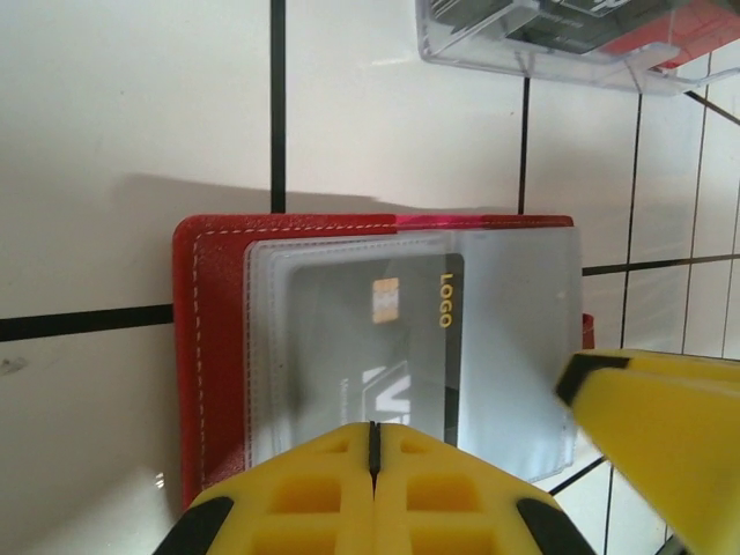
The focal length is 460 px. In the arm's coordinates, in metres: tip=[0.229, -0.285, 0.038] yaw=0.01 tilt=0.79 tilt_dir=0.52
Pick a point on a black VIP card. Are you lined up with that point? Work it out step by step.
Black VIP card: at (374, 324)
Spot straight below the gripper: (324, 420)
Error right in the picture ≈ 0.014 m
Error up in the picture ≈ 0.021 m
Picture right, in the arm's axes = (cos(yaw), sin(yaw)) = (cos(0.01), sin(0.01)) = (1.000, 0.010)
Picture up, in the arm's axes = (-sin(yaw), cos(yaw)) = (-0.010, 1.000)
Move = error right × picture right + error up × picture up = 0.014 × (1.000, 0.010) + 0.021 × (-0.010, 1.000) = (0.014, 0.021) m
Goal = tip + move = (0.229, -0.285) + (0.014, 0.021) = (0.243, -0.264) m
Distance to move = √(0.014² + 0.021²) = 0.025 m
Lined up (within 0.02 m)? 0.025 ≥ 0.02, so no
